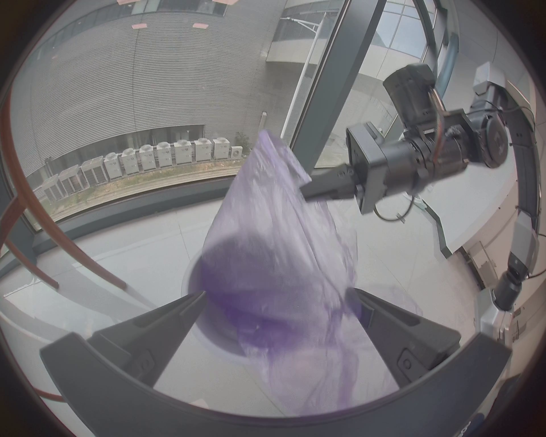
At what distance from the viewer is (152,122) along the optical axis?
35.2 cm

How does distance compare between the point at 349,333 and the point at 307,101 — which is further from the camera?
the point at 307,101

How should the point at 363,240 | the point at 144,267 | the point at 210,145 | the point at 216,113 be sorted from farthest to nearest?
1. the point at 363,240
2. the point at 210,145
3. the point at 216,113
4. the point at 144,267

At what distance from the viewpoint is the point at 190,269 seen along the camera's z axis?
0.687 ft

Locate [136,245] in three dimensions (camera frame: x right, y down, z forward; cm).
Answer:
(-47.5, 9.3, 39.8)

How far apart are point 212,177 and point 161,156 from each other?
0.249 m

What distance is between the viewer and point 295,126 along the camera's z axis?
700 millimetres

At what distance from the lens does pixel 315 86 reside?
1.772 ft

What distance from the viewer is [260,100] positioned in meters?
0.508

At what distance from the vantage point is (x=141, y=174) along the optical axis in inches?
17.40

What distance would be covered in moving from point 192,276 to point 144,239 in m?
0.398

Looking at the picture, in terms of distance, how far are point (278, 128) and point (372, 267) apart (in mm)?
837

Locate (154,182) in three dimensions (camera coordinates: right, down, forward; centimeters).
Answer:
(-48.8, -15.1, 50.3)

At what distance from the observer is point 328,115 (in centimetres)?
55.9

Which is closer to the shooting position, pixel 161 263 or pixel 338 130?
pixel 161 263

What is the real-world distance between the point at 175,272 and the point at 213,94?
614mm

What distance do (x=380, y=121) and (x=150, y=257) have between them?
190.8cm

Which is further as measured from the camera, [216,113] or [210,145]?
[210,145]

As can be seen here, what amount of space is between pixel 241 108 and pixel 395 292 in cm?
109.3

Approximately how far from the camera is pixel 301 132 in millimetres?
704

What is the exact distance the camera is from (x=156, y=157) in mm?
446

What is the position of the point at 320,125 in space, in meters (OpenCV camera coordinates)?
(0.227, -0.444, 0.606)

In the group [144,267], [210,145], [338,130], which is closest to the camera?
[144,267]
